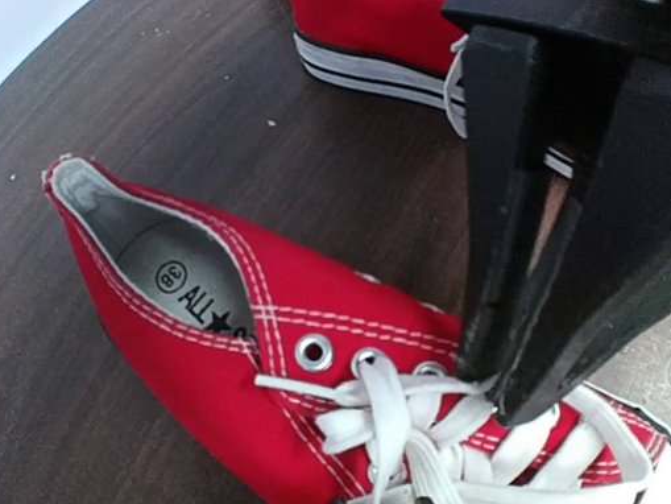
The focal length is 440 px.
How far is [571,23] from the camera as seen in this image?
0.194 feet

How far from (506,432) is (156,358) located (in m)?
0.097

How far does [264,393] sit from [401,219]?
102 millimetres

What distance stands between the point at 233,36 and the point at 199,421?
9.57 inches

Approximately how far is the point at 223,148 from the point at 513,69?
0.172 m

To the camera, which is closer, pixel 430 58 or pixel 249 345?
pixel 249 345

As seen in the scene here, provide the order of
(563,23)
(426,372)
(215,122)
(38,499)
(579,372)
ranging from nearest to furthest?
(563,23), (579,372), (426,372), (38,499), (215,122)

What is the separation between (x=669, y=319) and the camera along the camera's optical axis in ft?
0.488

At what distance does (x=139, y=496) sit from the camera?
144 mm

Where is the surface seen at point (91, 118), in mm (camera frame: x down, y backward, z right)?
(-87, -248, -156)

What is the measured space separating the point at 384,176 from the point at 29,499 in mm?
220

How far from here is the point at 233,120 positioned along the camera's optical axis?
0.740 feet

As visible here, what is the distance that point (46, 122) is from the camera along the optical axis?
25.7 centimetres

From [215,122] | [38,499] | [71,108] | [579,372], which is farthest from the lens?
[71,108]

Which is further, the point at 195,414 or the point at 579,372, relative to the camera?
the point at 195,414

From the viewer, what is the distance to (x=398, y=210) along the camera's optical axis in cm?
18.7

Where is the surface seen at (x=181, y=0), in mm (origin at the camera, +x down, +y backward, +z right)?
(-199, -302, -125)

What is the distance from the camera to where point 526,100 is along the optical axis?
0.069 metres

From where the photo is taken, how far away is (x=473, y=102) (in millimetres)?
81

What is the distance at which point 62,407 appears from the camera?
16.4cm

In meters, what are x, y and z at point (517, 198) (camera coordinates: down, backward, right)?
(-0.010, -0.076, 0.033)

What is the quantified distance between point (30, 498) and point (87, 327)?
3.32 inches

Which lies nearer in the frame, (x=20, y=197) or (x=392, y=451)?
(x=392, y=451)
